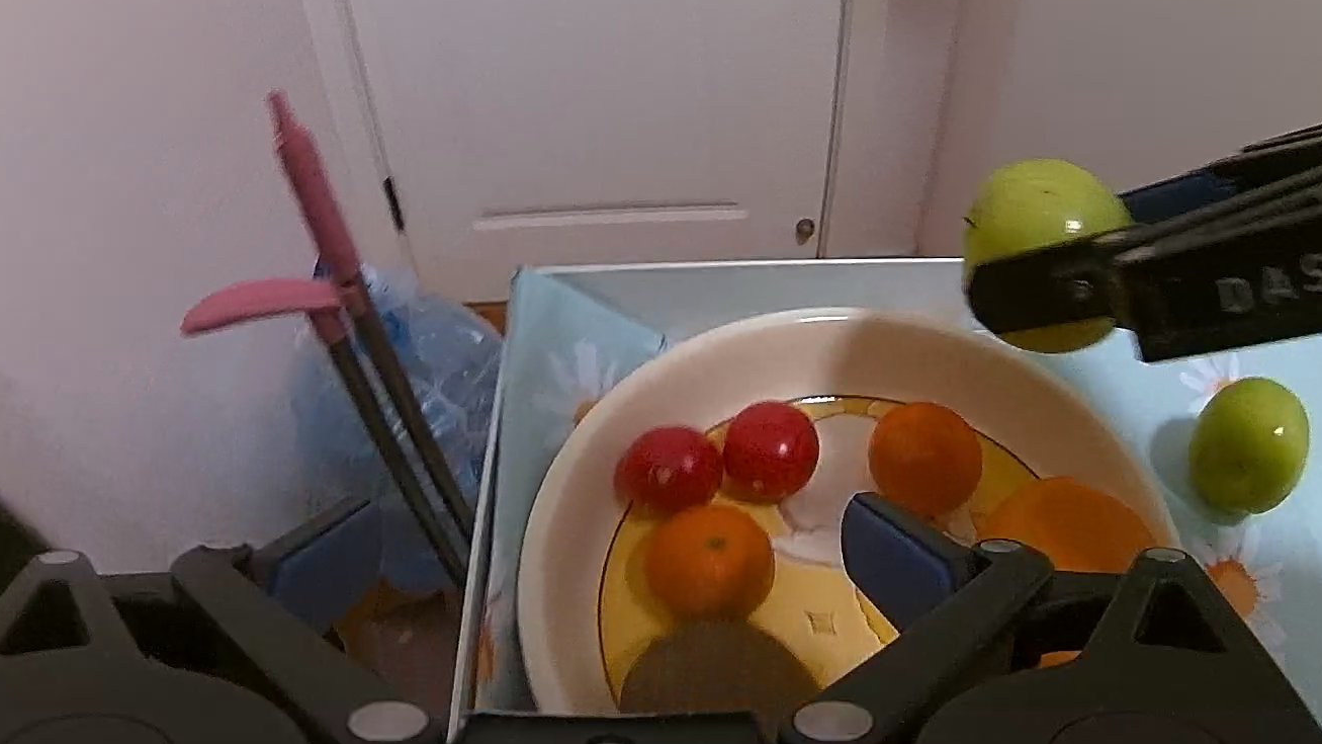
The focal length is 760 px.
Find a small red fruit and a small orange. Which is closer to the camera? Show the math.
Small red fruit: pixel (669, 470), depth ≈ 22.0 cm
Small orange: pixel (708, 566), depth ≈ 19.6 cm
Comparison: 19.6 < 22.0
Closer: small orange
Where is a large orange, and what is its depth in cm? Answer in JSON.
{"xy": [1084, 528], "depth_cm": 17.0}
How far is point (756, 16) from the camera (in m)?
1.057
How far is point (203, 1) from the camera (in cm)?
75.4
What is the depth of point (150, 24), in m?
0.654
